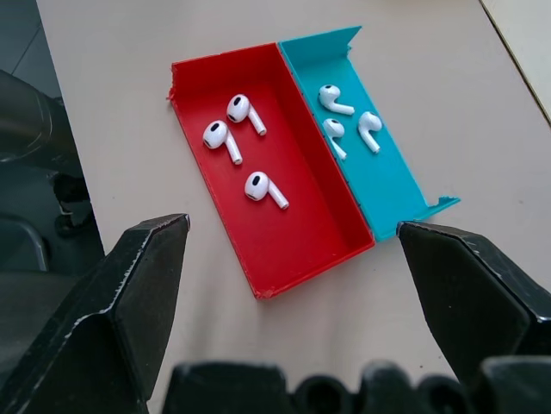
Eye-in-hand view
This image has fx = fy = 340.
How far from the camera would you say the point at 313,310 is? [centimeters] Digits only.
21
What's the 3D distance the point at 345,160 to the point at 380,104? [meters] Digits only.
0.06
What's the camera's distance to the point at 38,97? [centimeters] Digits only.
42
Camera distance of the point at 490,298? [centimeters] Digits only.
6
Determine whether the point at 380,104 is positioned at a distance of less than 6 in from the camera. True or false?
false
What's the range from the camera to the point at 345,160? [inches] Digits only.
10
